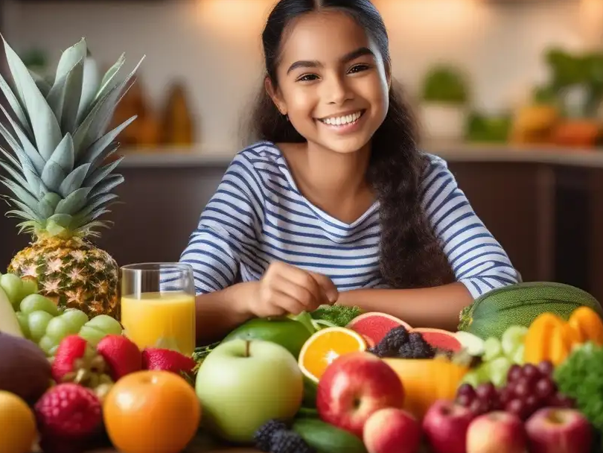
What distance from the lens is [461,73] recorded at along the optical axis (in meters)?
5.41

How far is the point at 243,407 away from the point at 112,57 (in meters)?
4.44

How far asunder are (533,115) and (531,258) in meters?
0.71

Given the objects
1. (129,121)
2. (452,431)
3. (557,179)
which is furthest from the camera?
(557,179)

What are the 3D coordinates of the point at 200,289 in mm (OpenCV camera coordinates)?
(-185, 115, 1891)

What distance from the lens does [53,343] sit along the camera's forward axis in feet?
4.19

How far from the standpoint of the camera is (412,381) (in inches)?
44.8

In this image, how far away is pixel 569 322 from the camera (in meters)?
1.17

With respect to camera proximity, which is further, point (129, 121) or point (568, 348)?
point (129, 121)

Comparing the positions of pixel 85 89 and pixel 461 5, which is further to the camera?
pixel 461 5

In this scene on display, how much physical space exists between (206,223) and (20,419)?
1025mm

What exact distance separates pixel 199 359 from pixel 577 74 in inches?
155

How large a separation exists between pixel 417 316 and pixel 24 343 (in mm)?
807

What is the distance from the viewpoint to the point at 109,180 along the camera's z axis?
5.77 ft

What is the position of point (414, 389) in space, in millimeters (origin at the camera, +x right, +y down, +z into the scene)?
(125, 180, 1138)

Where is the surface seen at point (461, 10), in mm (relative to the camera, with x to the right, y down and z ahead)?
(843, -1137, 5371)

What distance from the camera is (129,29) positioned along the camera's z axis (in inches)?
209

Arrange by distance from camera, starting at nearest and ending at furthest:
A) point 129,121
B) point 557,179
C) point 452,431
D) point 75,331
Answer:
point 452,431
point 75,331
point 129,121
point 557,179

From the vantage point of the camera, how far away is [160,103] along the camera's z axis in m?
5.33

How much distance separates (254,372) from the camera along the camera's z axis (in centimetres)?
109

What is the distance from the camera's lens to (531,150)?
188 inches

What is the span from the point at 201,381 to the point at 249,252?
970 millimetres

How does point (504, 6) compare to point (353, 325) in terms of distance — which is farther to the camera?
point (504, 6)
